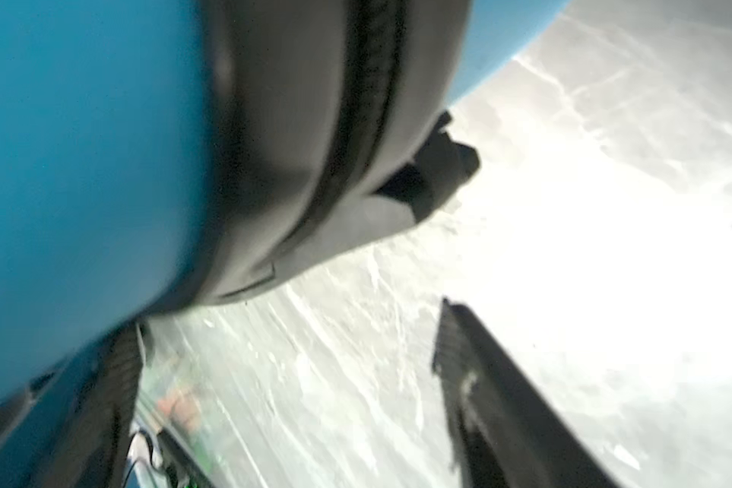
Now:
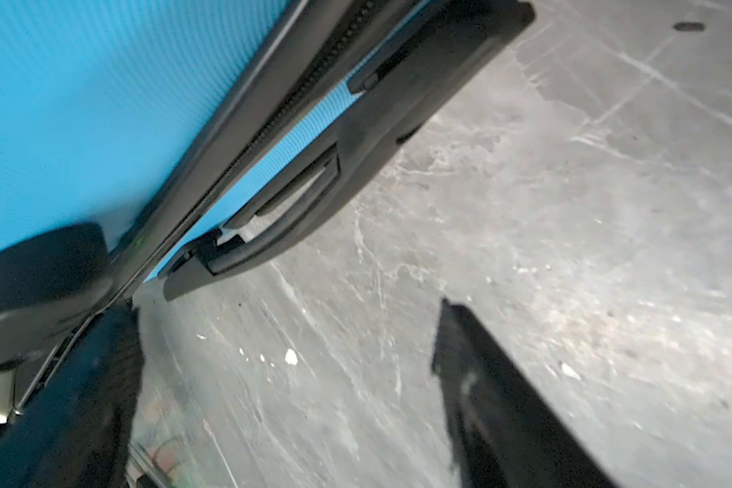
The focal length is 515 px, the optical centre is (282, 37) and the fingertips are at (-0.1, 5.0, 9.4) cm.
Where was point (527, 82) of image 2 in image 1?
[586, 137]
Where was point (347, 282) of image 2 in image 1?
[361, 308]
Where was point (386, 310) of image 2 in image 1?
[405, 344]
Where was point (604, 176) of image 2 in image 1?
[686, 259]
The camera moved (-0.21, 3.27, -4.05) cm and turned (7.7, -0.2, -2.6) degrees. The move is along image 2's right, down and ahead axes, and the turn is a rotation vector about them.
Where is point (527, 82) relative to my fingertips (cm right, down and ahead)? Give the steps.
Match in image 1: (586, 137)
Lens distortion: small
Corrected for the turn = (586, 137) rotated by (-7.7, 0.2, 2.6) degrees = (593, 226)
Parallax in y = 226 - 82 = 144 px
Pixels from centre = 226 - 37 = 189 px
Depth = (focal length * move down - pixels from centre * move ahead) / parallax = (515 * 3.27 - 189 * (-4.05)) / 144 = (1684.05 - (-765.45)) / 144 = 2449.5 / 144 = 17.0 cm
Right of the camera = (x - centre x) * depth / focal length = (527 - 282) * 17.0 / 515 = 8.1 cm
Down from the camera = (y - centre y) * depth / focal length = (82 - 37) * 17.0 / 515 = 1.5 cm
From the fingertips = (right, down, depth) - fingertips = (8.1, 1.5, 17.0) - (-0.1, 5.0, 9.4) = (8.2, -3.5, 7.6) cm
Between the fingers? no
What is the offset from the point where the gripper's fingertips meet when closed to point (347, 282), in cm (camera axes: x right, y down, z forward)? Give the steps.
Match in image 1: (361, 308)
Lens distortion: small
Corrected for the turn = (361, 308) rotated by (-7.7, 0.2, 2.6) degrees = (355, 408)
Parallax in y = 408 - 282 = 126 px
Pixels from centre = 408 - 37 = 371 px
Depth = (focal length * move down - pixels from centre * move ahead) / parallax = (515 * 3.27 - 371 * (-4.05)) / 126 = (1684.05 - (-1502.55)) / 126 = 3186.6 / 126 = 25.3 cm
Right of the camera ~ 3.2 cm
Down from the camera ~ 11.3 cm
From the fingertips = (right, down, depth) - fingertips = (3.2, 11.3, 25.3) - (-0.1, 5.0, 9.4) = (3.3, 6.3, 15.9) cm
Between the fingers? no
